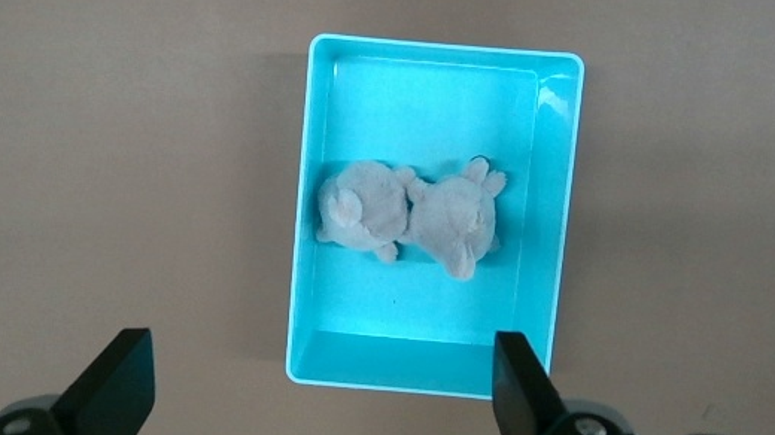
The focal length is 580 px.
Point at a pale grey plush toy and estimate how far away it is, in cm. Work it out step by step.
Position in the image: (452, 222)
Opposite edges: (410, 212), (495, 221)
Size in pixels = √((495 − 410)² + (221 − 212)²) = 85 px
Real size ≈ 8.2 cm
Depth = focal length × real size / size in pixels = 580 × 8.2 / 85 = 56.0 cm
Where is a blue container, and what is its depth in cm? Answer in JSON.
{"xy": [425, 106], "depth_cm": 61.2}
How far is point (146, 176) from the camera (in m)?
0.62
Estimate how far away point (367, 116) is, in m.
0.61
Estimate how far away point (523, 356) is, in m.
0.13
